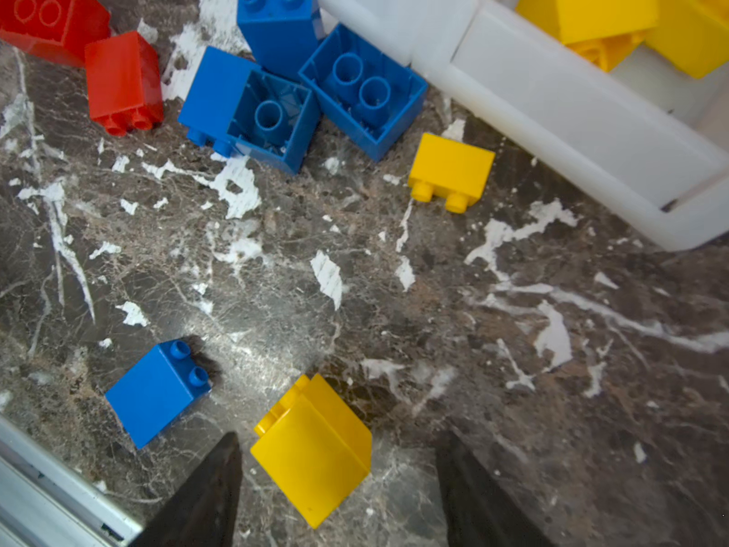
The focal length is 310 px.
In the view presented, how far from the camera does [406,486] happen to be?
14.9 cm

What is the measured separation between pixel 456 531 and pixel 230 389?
0.117 meters

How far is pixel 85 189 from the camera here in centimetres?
16.2

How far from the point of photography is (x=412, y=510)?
14.9 cm

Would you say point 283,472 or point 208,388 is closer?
point 283,472

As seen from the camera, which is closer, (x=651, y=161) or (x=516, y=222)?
(x=651, y=161)

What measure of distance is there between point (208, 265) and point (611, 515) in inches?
8.51

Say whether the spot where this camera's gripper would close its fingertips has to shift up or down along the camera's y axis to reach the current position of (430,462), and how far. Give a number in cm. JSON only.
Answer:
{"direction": "down", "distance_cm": 3.3}

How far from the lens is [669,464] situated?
14.4 cm

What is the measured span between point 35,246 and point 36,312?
0.036 meters

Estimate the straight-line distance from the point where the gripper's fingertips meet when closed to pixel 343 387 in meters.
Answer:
0.058

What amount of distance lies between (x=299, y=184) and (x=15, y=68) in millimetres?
192

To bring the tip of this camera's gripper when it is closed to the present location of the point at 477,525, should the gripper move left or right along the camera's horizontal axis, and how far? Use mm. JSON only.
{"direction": "right", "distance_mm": 34}

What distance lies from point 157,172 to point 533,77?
0.588ft

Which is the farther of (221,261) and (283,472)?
(221,261)

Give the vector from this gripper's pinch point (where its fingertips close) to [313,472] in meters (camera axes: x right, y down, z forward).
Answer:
(-0.011, 0.023, 0.026)

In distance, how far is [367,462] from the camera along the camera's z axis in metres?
0.122

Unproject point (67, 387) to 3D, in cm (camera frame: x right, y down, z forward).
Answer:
(-16.8, 6.0, 15.9)

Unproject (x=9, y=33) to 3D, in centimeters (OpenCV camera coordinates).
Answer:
(-18.2, -11.6, 14.1)

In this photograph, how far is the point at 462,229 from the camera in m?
0.151

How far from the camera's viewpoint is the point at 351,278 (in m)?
0.153

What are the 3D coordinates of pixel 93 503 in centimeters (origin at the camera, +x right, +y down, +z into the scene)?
(-14.9, 11.8, 15.6)

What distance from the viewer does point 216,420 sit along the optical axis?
0.507ft

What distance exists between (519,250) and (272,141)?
12.5 centimetres

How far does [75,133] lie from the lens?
0.536ft
